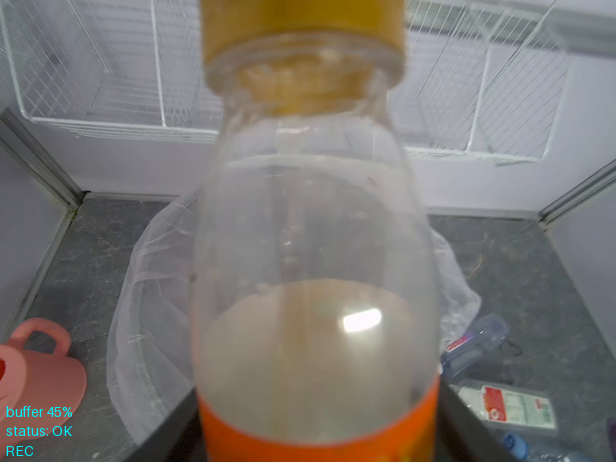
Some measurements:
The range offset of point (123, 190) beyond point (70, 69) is 21.0 cm.
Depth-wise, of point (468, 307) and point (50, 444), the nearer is point (468, 307).
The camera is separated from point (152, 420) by 17.4 cm.
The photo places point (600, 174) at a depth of 59.0 cm.
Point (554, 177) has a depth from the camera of 60.9 cm.
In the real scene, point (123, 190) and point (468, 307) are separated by 66.2 cm, point to point.
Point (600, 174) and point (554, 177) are 9.4 cm apart.
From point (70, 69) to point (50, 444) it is 48.5 cm.
